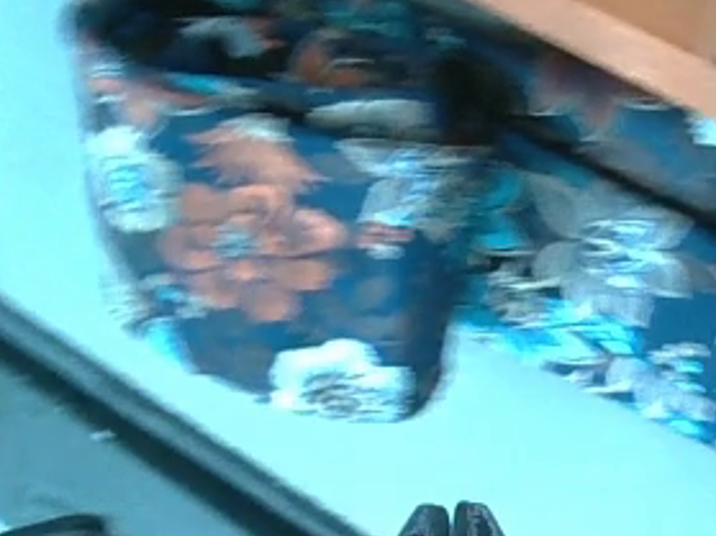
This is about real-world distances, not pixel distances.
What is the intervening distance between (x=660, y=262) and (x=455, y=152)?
0.140 feet

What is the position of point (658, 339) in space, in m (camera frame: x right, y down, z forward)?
(0.057, 0.013, 0.186)

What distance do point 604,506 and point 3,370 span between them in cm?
26.0

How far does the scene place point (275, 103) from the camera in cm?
17.8

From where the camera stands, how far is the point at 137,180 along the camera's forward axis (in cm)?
19.6

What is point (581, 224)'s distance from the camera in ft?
0.619

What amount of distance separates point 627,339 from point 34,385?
27.6 centimetres

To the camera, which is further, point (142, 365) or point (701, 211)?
point (142, 365)

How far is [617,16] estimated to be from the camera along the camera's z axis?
129mm

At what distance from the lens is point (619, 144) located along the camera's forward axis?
7.14 inches

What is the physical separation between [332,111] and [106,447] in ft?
0.813

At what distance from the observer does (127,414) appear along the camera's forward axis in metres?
0.386

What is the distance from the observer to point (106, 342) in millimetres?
351

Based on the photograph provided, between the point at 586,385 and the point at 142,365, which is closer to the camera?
the point at 586,385

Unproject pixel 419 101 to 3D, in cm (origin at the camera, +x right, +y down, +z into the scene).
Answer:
(1.1, -2.8, 17.6)

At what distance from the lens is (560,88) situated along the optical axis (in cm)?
18.4

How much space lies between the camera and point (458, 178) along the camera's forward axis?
0.589 feet

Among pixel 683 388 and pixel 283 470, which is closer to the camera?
pixel 683 388

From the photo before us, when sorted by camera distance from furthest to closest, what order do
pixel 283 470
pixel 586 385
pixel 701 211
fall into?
1. pixel 283 470
2. pixel 586 385
3. pixel 701 211

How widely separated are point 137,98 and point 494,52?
0.213 ft

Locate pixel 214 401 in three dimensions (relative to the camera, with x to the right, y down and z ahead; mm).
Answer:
(-45, 43, 326)

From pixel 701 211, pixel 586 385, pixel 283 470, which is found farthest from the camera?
pixel 283 470
